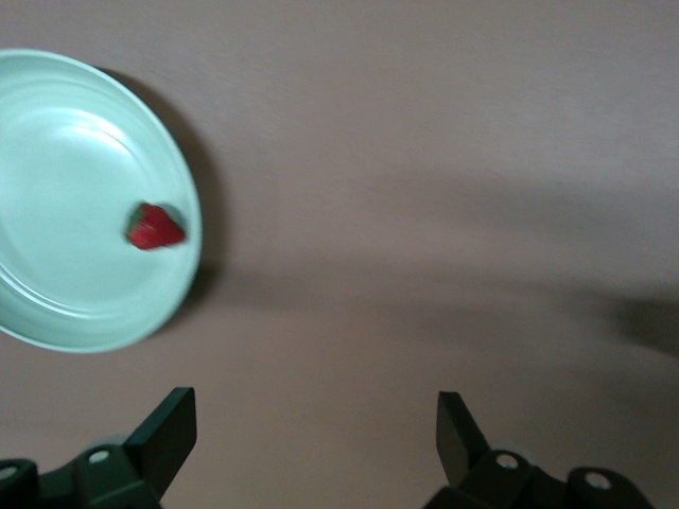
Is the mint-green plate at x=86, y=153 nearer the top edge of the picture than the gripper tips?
Yes.

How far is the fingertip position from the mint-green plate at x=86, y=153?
The fingertips are 23.7 cm from the mint-green plate at x=86, y=153.

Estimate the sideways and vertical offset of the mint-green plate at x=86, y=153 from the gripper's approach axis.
To center the mint-green plate at x=86, y=153 on the tool axis, the gripper moves 16.2 cm left and 12.3 cm up.

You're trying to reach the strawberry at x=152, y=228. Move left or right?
I'd say left.

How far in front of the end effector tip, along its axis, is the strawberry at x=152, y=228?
The strawberry at x=152, y=228 is 10.4 cm ahead.

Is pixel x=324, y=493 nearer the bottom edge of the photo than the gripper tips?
Yes.

